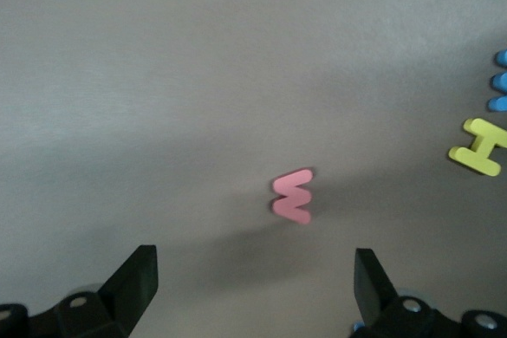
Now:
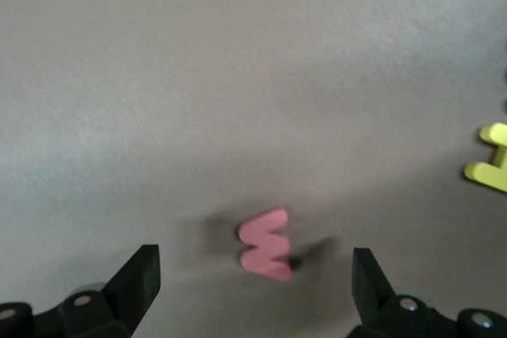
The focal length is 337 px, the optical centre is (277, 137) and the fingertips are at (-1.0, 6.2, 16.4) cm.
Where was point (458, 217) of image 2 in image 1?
[441, 187]
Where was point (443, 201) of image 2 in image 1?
[431, 174]
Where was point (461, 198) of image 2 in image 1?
[444, 173]
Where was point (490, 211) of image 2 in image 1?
[465, 184]
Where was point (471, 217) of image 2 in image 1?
[450, 188]
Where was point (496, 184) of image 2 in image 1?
[471, 164]
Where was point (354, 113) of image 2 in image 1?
[370, 100]
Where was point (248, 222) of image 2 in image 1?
[281, 178]
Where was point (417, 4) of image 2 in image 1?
[427, 21]
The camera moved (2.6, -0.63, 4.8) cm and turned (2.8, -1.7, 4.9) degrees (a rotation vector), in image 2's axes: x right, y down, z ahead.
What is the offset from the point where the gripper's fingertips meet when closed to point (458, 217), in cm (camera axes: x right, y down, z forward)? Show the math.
Match in image 1: (441, 187)
Lens distortion: small
Without the rotation = (441, 187) rotated by (-2.8, 1.7, -4.9) degrees = (459, 190)
Shift in y = 190 - 217 = -27 px
Pixels from centre = 190 - 137 = 53 px
Depth = (focal length * move down - pixels from centre * move ahead) / shift = (337 * (-0.63) - 53 * 4.8) / (-27) = (-212.31 - 254.4) / (-27) = -466.71 / (-27) = 17.3 cm
Right of the camera = (x - centre x) * depth / focal length = (458 - 277) * 17.3 / 337 = 9.3 cm
Down from the camera = (y - centre y) * depth / focal length = (217 - 137) * 17.3 / 337 = 4.1 cm
From the fingertips = (right, down, depth) - fingertips = (9.3, 4.1, 17.3) - (-1.0, 6.2, 16.4) = (10.3, -2.1, 0.9) cm
Is that point where the fingertips would close? no
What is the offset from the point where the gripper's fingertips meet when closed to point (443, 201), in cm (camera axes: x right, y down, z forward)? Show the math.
Match in image 1: (431, 174)
Lens distortion: small
Without the rotation = (431, 174) rotated by (-2.8, 1.7, -4.9) degrees = (448, 177)
Shift in y = 177 - 201 = -24 px
Pixels from centre = 177 - 137 = 40 px
Depth = (focal length * move down - pixels from centre * move ahead) / shift = (337 * (-0.63) - 40 * 4.8) / (-24) = (-212.31 - 192) / (-24) = -404.31 / (-24) = 16.8 cm
Right of the camera = (x - centre x) * depth / focal length = (443 - 277) * 16.8 / 337 = 8.3 cm
Down from the camera = (y - centre y) * depth / focal length = (201 - 137) * 16.8 / 337 = 3.2 cm
From the fingertips = (right, down, depth) - fingertips = (8.3, 3.2, 16.8) - (-1.0, 6.2, 16.4) = (9.3, -3.0, 0.4) cm
Is that point where the fingertips would close? no
